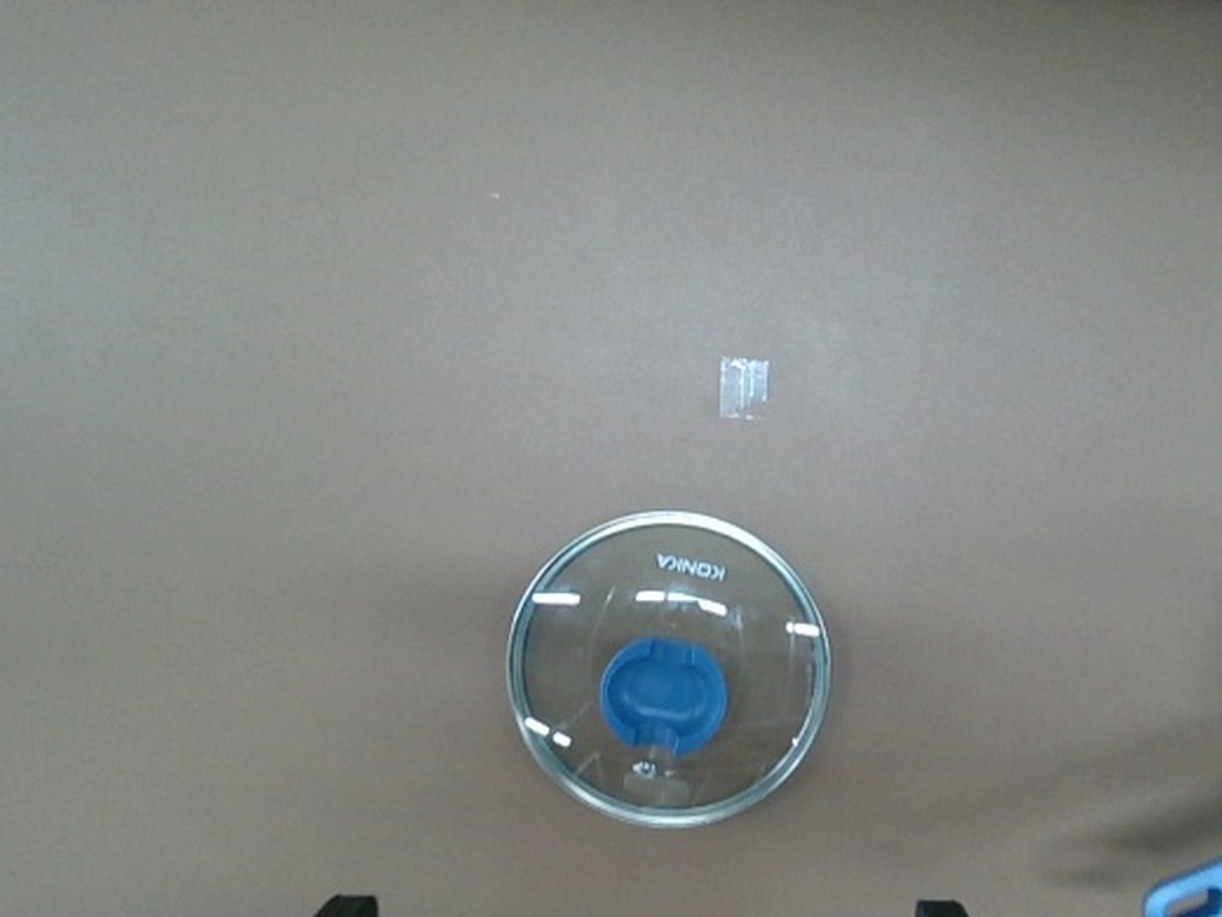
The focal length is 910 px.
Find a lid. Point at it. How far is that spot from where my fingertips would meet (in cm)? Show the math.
Where the fingertips would meet: pixel (651, 916), depth ≈ 16.4 cm
Lid: pixel (669, 702), depth ≈ 43.8 cm
Forward = object depth − fingertip depth = 43.8 − 16.4 = 27.4 cm
Right of the fingertips ≈ -0.8 cm
Down from the fingertips ≈ 0.0 cm
Total distance = √(forward² + right² + down²) = √(27.4² + (-0.8)² + 0.0²) = 27.4 cm
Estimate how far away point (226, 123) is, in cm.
45.5
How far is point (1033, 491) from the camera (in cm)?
47.2
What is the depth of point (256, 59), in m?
0.45
